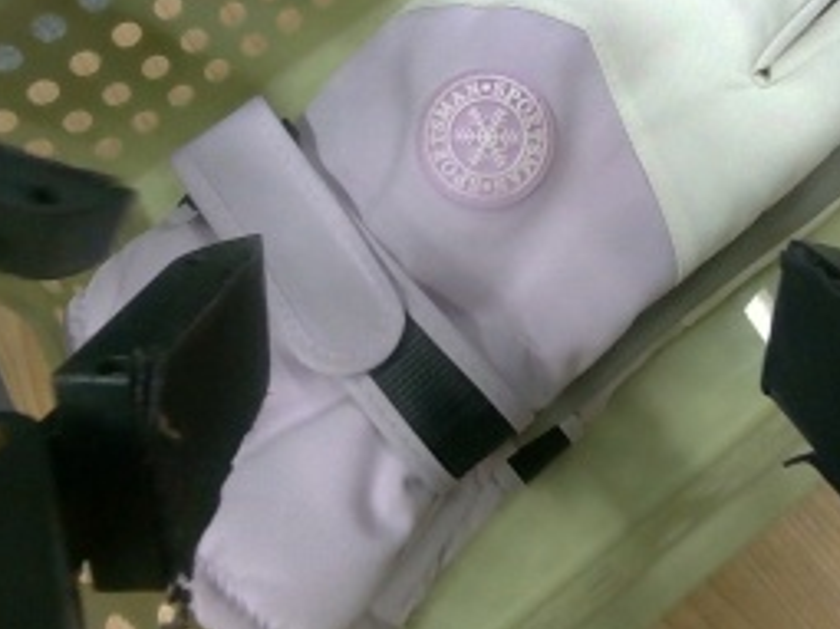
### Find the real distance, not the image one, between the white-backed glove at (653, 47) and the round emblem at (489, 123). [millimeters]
Approximately 40 mm.

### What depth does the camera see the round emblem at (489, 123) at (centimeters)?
The camera is 15.3 cm from the round emblem at (489, 123).

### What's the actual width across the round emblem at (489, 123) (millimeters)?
Just about 28 mm.

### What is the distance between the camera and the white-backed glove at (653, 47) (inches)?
Roughly 6.2 in from the viewpoint.

